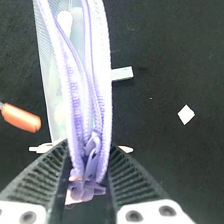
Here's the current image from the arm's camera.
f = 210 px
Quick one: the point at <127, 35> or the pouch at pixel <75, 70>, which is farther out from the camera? The point at <127, 35> is further.
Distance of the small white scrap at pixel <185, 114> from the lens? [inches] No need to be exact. Roughly 13 inches.
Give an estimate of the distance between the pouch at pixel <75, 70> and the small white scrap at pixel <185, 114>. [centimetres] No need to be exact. Around 25 centimetres, point to point.
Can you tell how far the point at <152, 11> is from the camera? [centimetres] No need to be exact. Close to 33 centimetres.
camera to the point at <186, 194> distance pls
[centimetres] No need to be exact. About 31 centimetres from the camera.
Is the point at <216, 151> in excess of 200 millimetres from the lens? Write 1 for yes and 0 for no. 1
